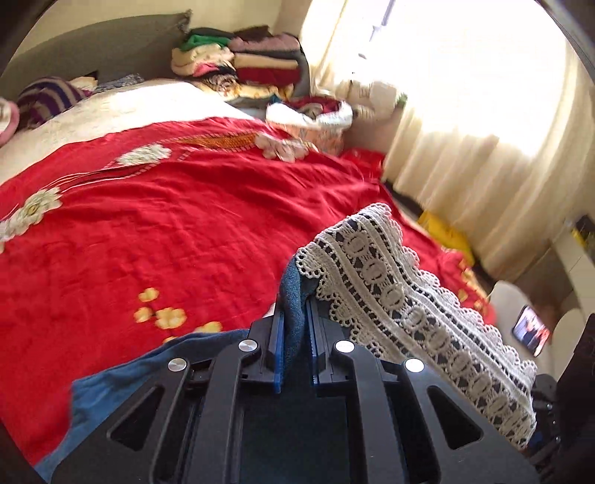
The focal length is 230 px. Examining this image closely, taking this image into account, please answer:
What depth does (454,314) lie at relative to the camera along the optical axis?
0.315ft

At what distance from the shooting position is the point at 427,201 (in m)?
1.22

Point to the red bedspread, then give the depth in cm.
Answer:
(186, 223), 23.6 cm

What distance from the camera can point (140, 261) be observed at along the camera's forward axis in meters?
0.18

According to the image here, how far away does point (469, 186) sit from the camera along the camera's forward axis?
101.4cm

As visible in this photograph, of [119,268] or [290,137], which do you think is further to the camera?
[290,137]

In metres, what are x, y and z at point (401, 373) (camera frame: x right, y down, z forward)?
(0.035, 0.042, 0.062)

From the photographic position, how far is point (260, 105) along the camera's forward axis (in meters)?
1.34

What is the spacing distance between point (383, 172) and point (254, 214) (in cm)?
129.2

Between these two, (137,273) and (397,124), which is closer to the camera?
(137,273)

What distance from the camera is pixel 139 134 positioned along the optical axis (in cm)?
36.4

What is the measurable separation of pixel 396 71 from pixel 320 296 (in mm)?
1812

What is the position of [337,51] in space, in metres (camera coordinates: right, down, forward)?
(0.292, -1.387, 1.166)

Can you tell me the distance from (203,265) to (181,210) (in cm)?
8.8

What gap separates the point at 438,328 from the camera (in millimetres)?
89

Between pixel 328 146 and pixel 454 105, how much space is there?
2.798 ft

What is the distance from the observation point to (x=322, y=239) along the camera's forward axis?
0.381 feet

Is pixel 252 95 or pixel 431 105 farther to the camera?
pixel 252 95
